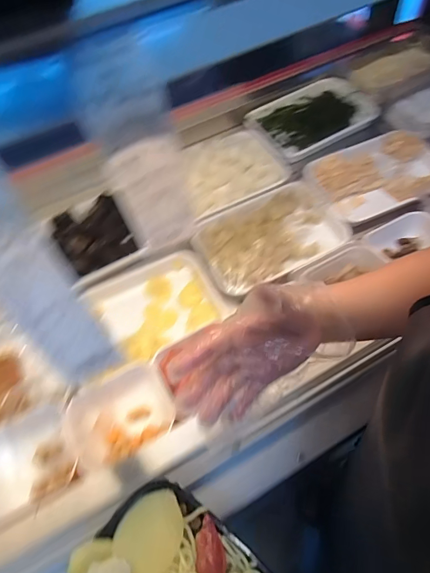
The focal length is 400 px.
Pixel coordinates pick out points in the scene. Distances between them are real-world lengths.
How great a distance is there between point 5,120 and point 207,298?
0.555m

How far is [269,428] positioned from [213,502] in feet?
0.342

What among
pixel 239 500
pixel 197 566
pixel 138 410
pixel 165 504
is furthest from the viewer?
pixel 138 410

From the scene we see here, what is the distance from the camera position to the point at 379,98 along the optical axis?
100.2 centimetres

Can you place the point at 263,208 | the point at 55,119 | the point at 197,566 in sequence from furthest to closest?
1. the point at 263,208
2. the point at 197,566
3. the point at 55,119

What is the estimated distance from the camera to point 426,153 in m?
0.885

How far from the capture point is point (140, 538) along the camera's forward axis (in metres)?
0.334

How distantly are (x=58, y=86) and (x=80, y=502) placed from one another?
0.470 metres

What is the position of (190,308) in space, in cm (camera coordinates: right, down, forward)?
(-4.6, 4.3, 77.2)

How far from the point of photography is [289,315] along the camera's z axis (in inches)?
14.54

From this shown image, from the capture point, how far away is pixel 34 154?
268 millimetres

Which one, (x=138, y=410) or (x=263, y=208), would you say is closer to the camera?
(x=138, y=410)

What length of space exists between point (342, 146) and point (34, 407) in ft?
2.853

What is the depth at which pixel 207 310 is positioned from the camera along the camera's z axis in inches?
30.55

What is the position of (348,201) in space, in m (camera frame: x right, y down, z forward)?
(0.296, -0.188, 0.868)

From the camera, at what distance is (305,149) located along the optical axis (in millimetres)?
936

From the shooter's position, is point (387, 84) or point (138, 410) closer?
point (138, 410)

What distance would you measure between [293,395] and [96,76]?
15.61 inches

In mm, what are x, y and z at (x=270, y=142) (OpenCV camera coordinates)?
(135, -346, 951)

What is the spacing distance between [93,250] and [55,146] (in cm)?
54.4

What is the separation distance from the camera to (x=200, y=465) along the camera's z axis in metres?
0.461

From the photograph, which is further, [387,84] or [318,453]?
[387,84]

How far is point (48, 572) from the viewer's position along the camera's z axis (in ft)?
1.365
